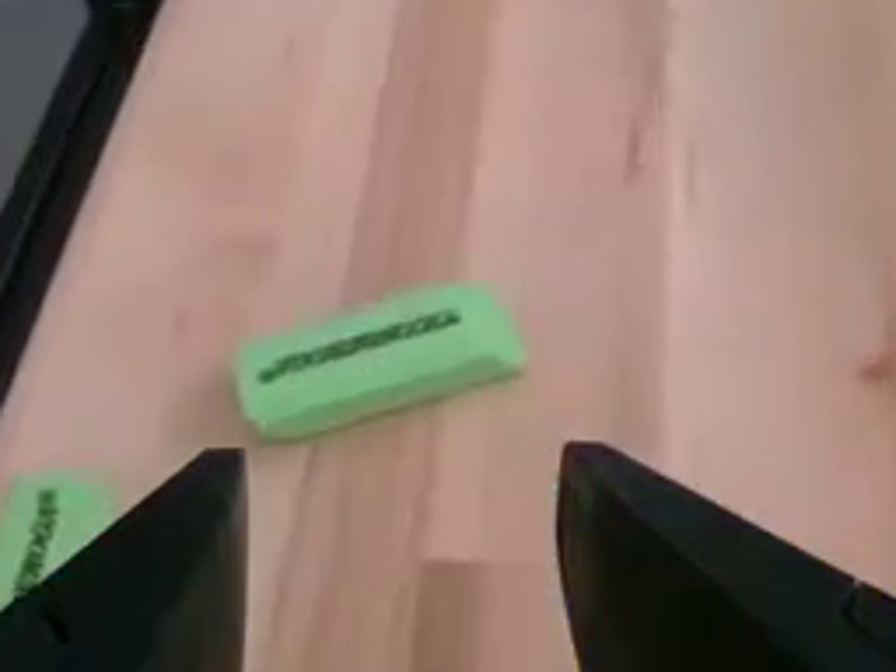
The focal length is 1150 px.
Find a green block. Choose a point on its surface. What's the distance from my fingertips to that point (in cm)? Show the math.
Where the fingertips would meet: at (424, 508), depth ≈ 10.9 cm
Green block: at (418, 344), depth ≈ 23.2 cm
Forward = object depth - fingertip depth = 23.2 - 10.9 = 12.3 cm
Right of the fingertips ≈ 1.1 cm
Down from the fingertips ≈ -1.2 cm
Straight-line distance = √(forward² + right² + down²) = √(12.3² + 1.1² + (-1.2)²) = 12.4 cm
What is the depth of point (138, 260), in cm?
27.1
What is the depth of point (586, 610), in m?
0.10
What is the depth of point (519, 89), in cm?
28.5
